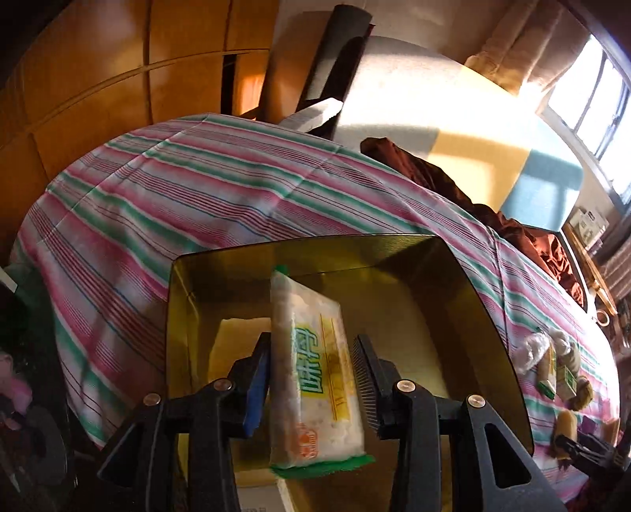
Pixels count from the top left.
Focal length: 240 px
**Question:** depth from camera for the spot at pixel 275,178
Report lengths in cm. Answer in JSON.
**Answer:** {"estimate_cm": 32.7}

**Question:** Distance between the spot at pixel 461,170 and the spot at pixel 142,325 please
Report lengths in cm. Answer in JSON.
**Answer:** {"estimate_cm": 100.8}

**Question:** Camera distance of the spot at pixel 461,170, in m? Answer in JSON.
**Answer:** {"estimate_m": 0.734}

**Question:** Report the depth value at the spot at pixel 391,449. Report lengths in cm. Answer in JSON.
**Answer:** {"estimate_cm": 15.6}

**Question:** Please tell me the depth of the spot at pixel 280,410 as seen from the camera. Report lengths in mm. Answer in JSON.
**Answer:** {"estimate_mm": 83}

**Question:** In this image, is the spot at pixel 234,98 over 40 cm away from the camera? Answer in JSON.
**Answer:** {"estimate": true}

